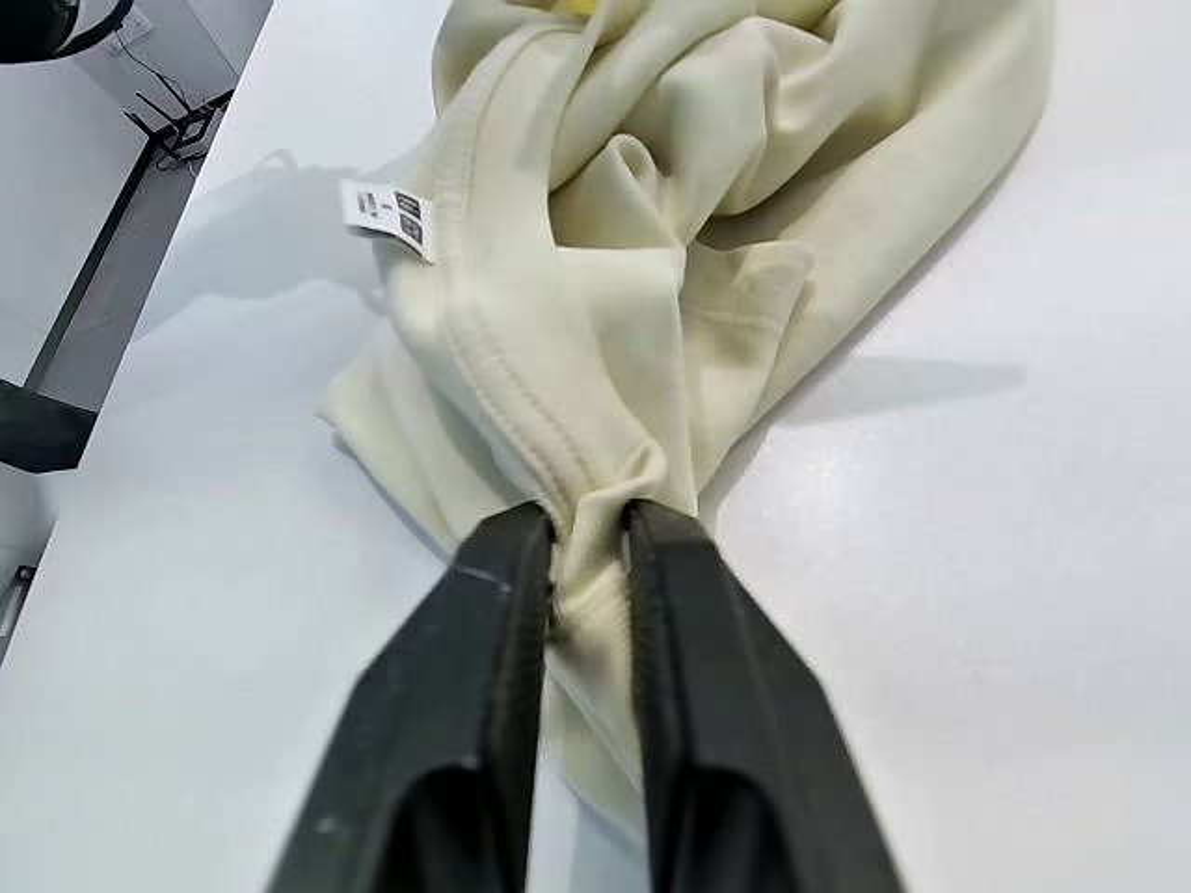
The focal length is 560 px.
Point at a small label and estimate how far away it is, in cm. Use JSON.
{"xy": [391, 213], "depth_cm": 11.7}
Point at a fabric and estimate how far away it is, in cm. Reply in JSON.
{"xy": [680, 190], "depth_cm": 13.4}
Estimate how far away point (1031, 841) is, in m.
0.094
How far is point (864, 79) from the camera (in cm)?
14.1
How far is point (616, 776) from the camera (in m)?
0.110
